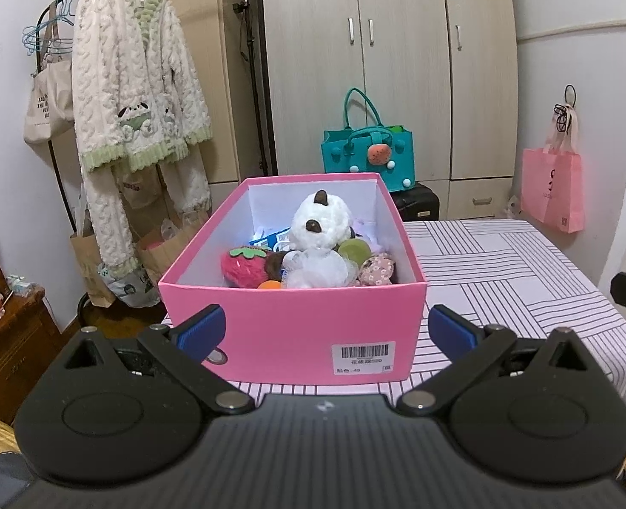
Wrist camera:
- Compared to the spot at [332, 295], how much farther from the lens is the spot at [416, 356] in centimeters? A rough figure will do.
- Roughly 8 cm
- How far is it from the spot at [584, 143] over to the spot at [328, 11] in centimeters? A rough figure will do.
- Roughly 100 cm
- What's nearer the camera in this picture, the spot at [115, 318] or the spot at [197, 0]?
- The spot at [197, 0]
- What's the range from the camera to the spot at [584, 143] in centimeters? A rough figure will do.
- Roughly 71 cm
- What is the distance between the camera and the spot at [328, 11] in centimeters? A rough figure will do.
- Roughly 88 cm
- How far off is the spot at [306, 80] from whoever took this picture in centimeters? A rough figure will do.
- Roughly 101 cm
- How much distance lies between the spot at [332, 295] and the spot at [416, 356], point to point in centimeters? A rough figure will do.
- Roughly 14 cm
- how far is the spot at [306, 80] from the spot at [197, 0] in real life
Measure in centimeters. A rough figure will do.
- Roughly 60 cm
